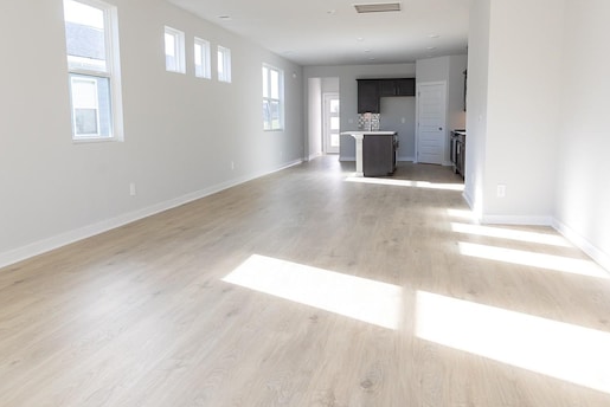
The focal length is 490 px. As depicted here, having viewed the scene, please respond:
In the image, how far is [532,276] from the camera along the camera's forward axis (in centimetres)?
337

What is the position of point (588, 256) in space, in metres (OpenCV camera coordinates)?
(2.22, 0.41, 3.82)

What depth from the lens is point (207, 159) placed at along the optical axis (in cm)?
727

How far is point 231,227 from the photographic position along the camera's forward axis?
5.02m

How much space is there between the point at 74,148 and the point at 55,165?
291 millimetres

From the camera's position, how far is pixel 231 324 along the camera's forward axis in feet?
8.64

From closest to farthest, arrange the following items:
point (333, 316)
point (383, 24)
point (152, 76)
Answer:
1. point (333, 316)
2. point (152, 76)
3. point (383, 24)

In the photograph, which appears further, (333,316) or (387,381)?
(333,316)

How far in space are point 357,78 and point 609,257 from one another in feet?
32.9

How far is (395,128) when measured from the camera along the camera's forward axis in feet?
42.8

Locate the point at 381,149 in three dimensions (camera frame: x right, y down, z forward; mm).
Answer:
(1477, -1037, 9349)

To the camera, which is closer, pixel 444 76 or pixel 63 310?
pixel 63 310

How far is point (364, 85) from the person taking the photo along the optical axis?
498 inches

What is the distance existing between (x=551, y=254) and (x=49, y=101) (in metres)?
4.32

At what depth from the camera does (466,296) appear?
3002 millimetres

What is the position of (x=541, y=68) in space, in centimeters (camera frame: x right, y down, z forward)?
(230, -132, 467)

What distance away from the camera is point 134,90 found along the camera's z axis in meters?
5.38

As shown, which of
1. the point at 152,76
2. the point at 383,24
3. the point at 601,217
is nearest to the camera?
the point at 601,217

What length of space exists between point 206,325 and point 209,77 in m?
5.34

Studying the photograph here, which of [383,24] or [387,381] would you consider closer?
[387,381]

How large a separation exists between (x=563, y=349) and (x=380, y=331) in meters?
0.85

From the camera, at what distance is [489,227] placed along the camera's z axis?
489 centimetres

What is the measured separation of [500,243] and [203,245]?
2.60 metres
